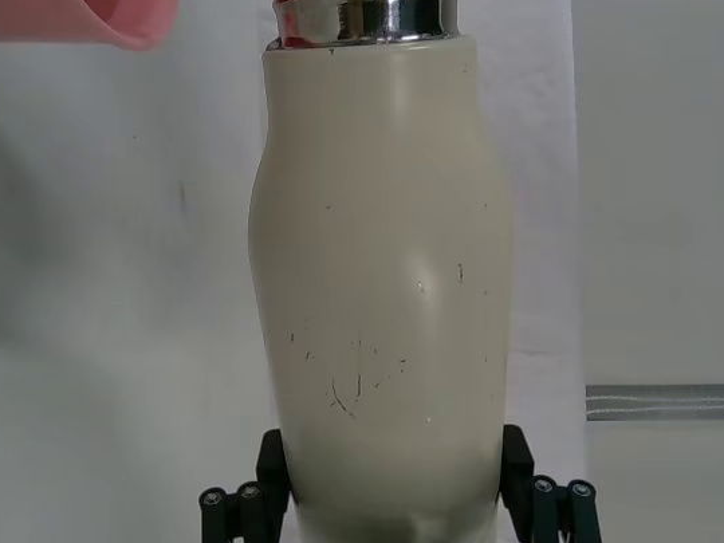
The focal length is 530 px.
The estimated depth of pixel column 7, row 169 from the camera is 19.4 centimeters.
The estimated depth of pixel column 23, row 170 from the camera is 20.2 centimeters.
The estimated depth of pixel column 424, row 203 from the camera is 10.9 centimeters.
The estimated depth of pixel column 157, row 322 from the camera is 29.6 centimeters.
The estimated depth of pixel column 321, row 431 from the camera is 13.6 centimeters.
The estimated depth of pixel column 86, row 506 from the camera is 22.9 centimeters.
